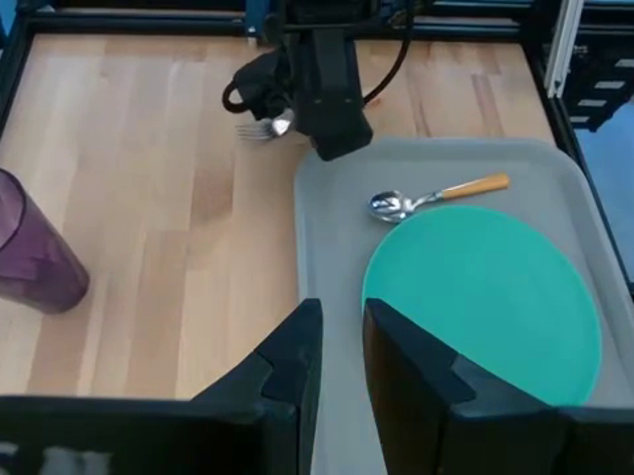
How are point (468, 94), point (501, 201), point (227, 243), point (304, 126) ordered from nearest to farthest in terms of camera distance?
point (304, 126) → point (227, 243) → point (501, 201) → point (468, 94)

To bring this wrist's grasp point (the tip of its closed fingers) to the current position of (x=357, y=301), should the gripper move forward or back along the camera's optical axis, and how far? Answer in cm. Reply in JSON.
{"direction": "forward", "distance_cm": 35.8}

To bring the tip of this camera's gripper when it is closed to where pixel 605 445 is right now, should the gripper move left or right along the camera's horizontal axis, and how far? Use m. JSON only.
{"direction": "right", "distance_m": 0.019}

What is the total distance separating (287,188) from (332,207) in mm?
61

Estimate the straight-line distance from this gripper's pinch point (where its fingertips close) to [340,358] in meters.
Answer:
0.348

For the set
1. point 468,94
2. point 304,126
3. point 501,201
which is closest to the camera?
point 304,126

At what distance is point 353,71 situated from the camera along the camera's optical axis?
0.351m

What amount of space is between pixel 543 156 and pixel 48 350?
62.5cm

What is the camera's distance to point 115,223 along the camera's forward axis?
1.593 ft

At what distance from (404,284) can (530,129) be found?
1.007ft

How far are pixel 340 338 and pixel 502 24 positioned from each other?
1.818 ft

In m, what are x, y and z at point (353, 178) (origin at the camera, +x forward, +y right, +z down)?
(0.538, 0.045, -0.073)

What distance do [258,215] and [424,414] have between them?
45.2 centimetres

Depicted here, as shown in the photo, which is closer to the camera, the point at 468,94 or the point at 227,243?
the point at 227,243

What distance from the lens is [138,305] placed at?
447mm

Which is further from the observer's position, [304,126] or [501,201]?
[501,201]

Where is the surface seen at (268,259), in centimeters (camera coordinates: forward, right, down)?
(48.3, -5.5, 2.5)

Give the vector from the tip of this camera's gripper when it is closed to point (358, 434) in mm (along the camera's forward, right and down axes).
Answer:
(301, 34, 170)

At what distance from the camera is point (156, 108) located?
563 millimetres

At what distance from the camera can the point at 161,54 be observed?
0.608m

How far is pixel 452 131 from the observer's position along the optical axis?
1.922 ft

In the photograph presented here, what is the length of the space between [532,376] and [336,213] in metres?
0.273

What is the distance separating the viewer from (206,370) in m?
0.425

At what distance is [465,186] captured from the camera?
1.756 ft

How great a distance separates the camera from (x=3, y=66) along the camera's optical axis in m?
0.554

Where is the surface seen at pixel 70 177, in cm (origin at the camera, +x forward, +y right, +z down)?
(50.6, -30.0, -7.3)

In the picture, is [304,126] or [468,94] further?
[468,94]
